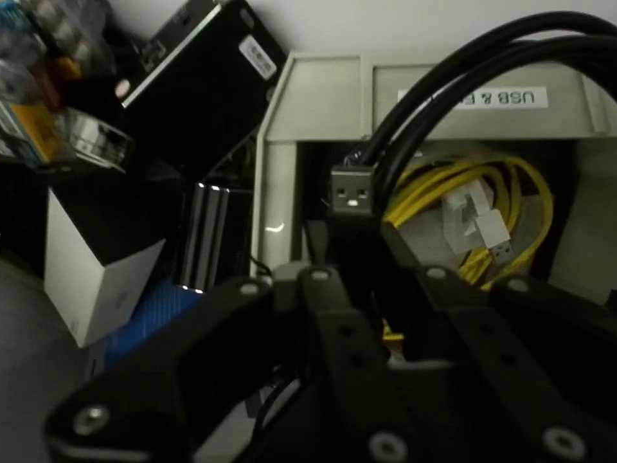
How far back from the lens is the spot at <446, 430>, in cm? The camera is 8.1cm from the spot at <446, 430>.
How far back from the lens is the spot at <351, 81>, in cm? 22.5cm.
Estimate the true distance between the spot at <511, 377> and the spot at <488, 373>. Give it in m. Close to 0.004m.
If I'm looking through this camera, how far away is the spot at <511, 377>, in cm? 8.3cm, roughly.
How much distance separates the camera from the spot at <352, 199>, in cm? Roughly 15.1cm.
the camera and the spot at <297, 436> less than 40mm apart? No
